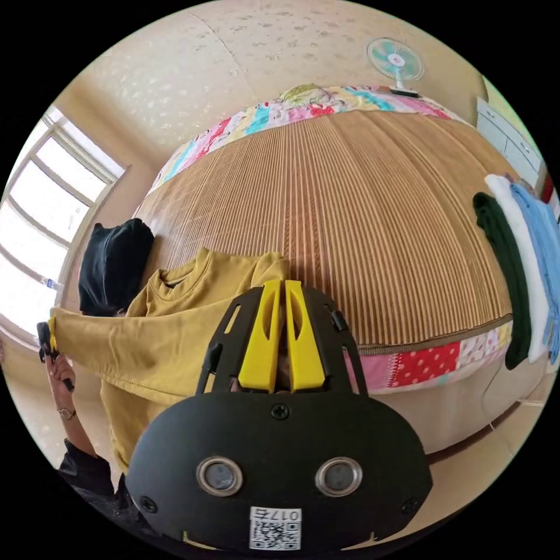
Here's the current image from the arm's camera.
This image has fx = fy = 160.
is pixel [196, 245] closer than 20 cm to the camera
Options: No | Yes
No

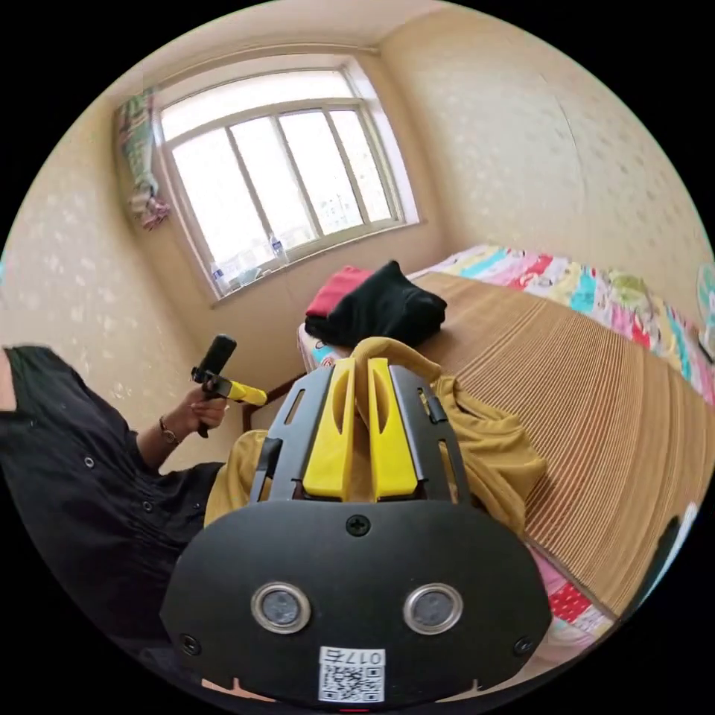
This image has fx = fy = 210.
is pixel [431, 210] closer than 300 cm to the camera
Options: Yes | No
Yes

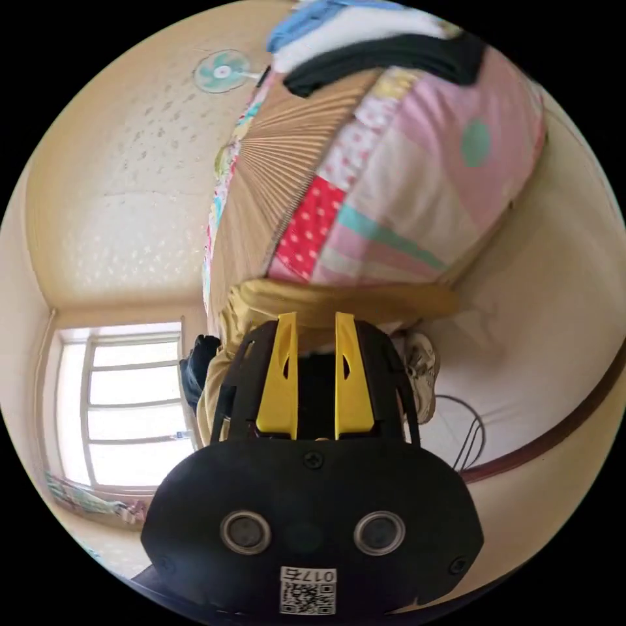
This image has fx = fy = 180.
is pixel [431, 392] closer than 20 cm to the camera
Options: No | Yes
No

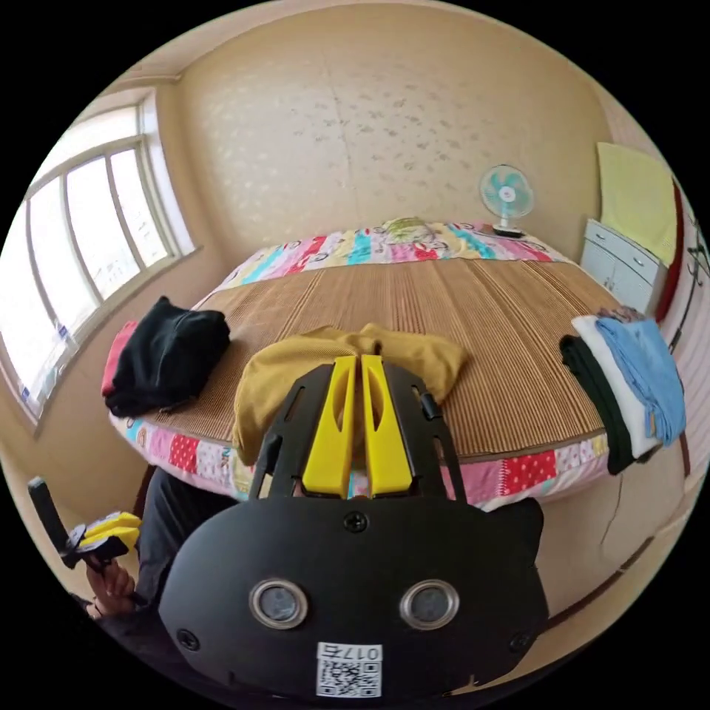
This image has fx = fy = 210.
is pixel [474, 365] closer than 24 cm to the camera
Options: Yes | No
No

